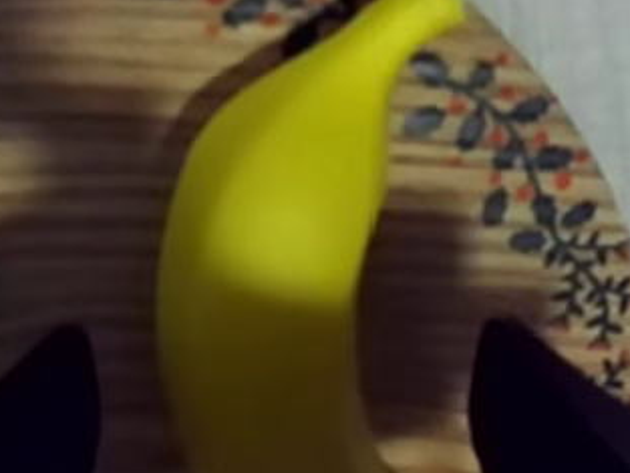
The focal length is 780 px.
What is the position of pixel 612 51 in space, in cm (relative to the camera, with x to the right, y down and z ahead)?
(7.2, -4.4, 17.4)

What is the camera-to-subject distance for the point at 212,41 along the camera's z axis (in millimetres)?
143

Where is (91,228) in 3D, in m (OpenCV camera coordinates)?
(-0.044, -0.001, 0.150)

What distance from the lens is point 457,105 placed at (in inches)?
6.16

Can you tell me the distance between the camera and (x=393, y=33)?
0.451 ft

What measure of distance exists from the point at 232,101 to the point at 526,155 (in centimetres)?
6.7

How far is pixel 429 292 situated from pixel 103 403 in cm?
7.4

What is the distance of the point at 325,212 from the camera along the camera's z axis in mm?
125

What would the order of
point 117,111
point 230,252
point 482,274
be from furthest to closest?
point 482,274 > point 117,111 > point 230,252

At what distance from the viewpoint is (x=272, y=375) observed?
0.414 ft

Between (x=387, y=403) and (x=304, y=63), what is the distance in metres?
0.081

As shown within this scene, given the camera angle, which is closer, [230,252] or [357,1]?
[230,252]

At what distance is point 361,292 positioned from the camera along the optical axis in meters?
0.165

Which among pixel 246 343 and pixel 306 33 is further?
pixel 306 33

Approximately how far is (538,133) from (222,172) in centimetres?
7.5

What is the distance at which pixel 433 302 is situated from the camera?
0.169 meters

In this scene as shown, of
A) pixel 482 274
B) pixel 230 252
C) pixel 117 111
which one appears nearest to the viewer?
pixel 230 252

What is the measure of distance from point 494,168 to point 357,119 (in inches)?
1.78

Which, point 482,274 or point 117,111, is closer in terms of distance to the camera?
point 117,111

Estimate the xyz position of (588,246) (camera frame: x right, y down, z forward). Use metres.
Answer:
(0.064, 0.003, 0.174)

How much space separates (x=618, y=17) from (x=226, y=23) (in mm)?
96

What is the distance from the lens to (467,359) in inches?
6.88

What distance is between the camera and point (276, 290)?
123mm
